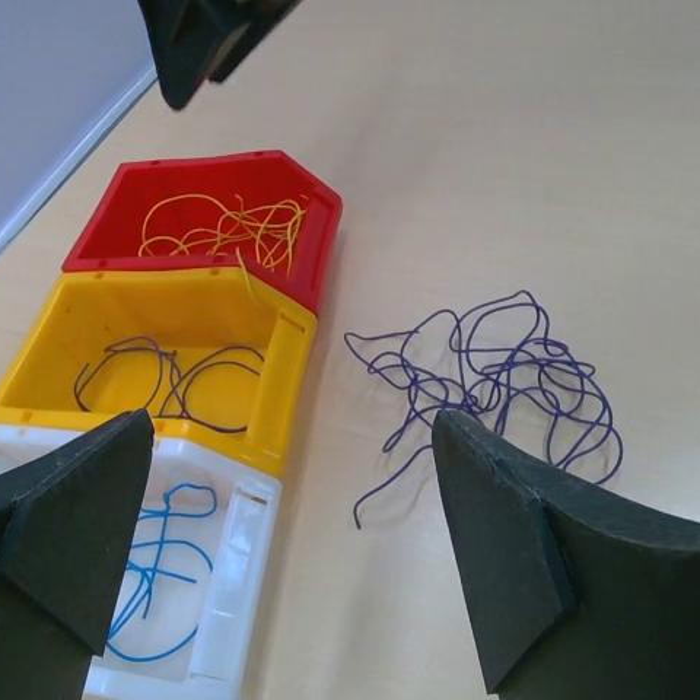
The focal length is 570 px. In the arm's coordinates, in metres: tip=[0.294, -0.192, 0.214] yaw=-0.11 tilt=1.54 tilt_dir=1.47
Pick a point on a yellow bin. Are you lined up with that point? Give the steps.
Yellow bin: pixel (197, 314)
Going straight down, the gripper lands at: (392, 608)
Gap right in the image ≈ -0.111 m
Gap up in the image ≈ 0.186 m
Image right, in the arm's axes = (cos(yaw), sin(yaw)) = (cos(-0.11), sin(-0.11)) = (0.994, -0.110)
Image up, in the arm's axes = (-sin(yaw), cos(yaw)) = (0.110, 0.994)
Move = gap right * image right + gap up * image up = -0.111 * (0.994, -0.110) + 0.186 * (0.110, 0.994) = (-0.090, 0.197) m
Goal = tip + move = (0.294, -0.192) + (-0.090, 0.197) = (0.204, 0.005) m
Length of the move = sqrt((-0.090)^2 + 0.197^2) = 0.217 m
Lined up (within 0.02 m)? 0.217 >= 0.02, so no
